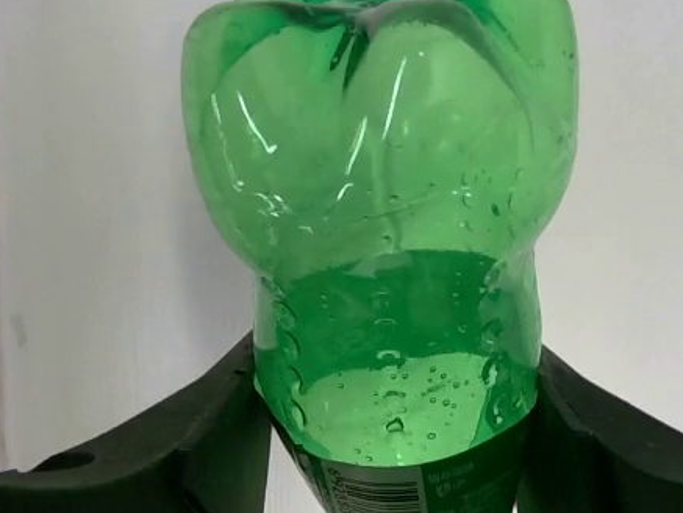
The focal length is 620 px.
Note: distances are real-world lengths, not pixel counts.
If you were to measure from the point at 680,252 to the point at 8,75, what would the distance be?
1.203ft

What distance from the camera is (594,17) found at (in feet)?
1.066

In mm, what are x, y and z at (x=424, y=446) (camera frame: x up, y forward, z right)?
(-30, 98, 13)

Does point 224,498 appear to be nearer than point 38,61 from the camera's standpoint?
Yes

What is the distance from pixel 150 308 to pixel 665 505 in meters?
0.298

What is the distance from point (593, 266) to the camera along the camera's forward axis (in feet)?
1.053

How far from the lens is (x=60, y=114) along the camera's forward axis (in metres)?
0.329

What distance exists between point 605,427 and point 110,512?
0.065 meters

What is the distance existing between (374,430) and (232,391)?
0.085 feet

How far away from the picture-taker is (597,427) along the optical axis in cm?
8.6

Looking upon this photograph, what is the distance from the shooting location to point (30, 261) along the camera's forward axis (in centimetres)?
32.8

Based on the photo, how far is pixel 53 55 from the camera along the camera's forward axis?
1.083 feet

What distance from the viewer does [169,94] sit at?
1.077 feet

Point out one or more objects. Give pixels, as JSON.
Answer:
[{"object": "bottle", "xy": [389, 301]}]

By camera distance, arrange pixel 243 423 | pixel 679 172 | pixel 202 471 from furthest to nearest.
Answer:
1. pixel 679 172
2. pixel 243 423
3. pixel 202 471

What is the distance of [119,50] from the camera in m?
0.329

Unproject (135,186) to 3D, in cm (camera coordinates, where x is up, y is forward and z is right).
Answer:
(3.6, 32.7, -10.5)

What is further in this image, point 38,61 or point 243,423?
point 38,61
